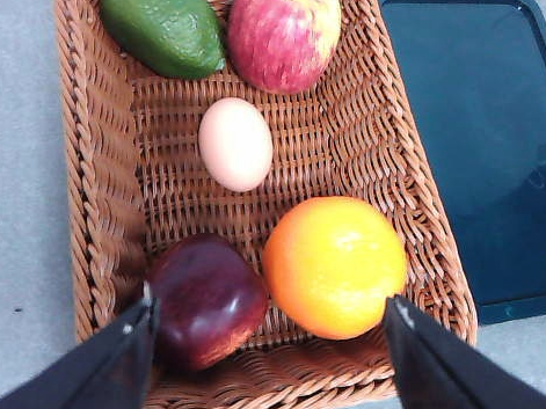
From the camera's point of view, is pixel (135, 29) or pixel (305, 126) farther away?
pixel (305, 126)
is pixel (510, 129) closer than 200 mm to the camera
no
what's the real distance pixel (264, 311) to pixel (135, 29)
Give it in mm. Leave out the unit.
180
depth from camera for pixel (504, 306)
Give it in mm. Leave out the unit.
355
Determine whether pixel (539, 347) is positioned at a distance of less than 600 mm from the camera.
yes
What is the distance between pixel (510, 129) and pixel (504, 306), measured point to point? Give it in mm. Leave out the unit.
140
